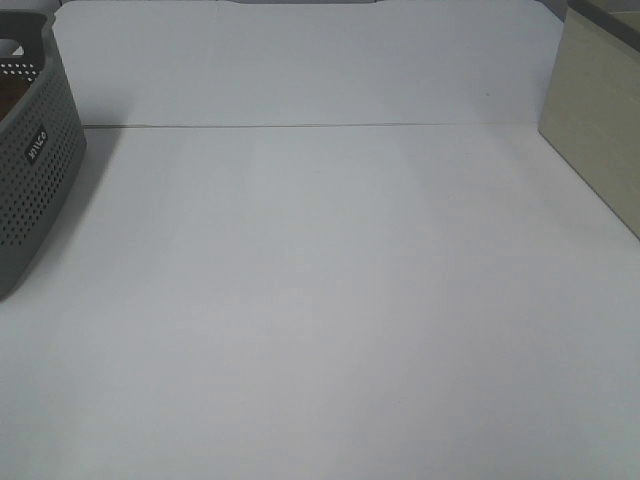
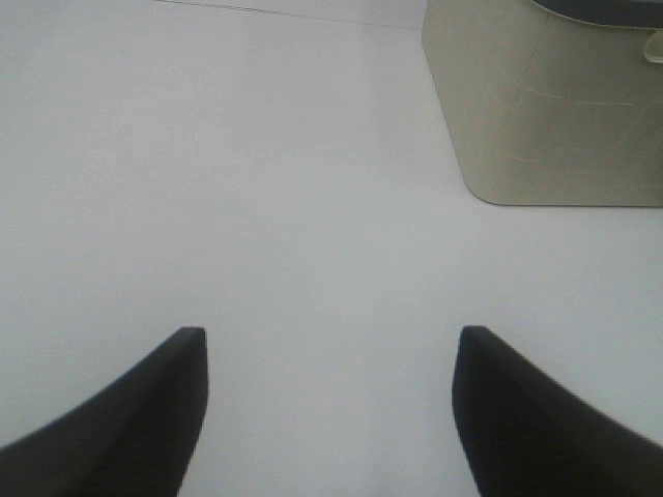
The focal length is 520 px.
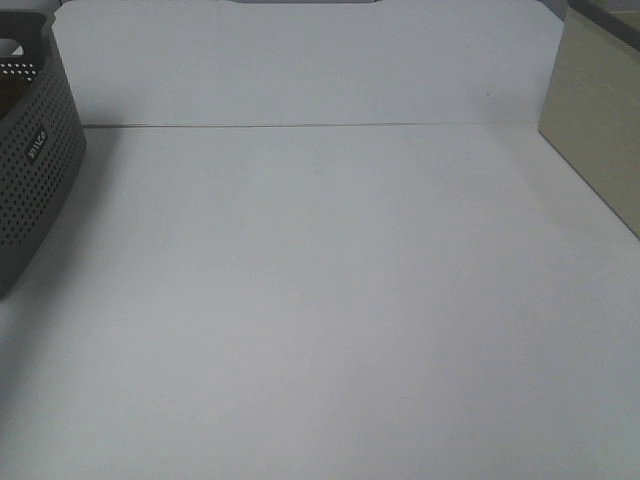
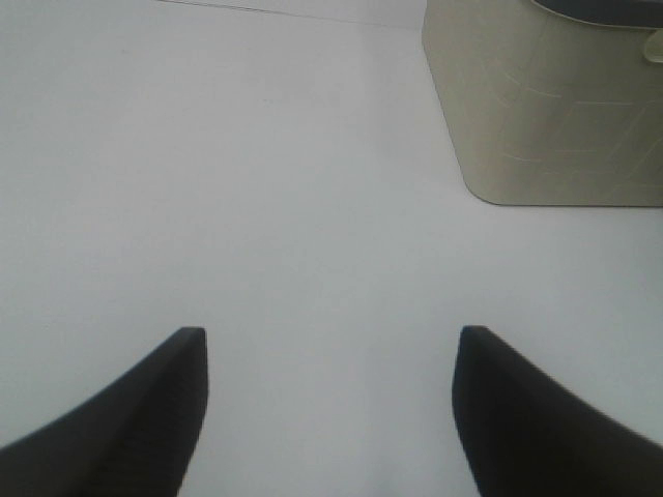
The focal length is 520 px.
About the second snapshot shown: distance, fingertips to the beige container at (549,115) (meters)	0.327
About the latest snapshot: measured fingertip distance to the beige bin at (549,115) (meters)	0.327
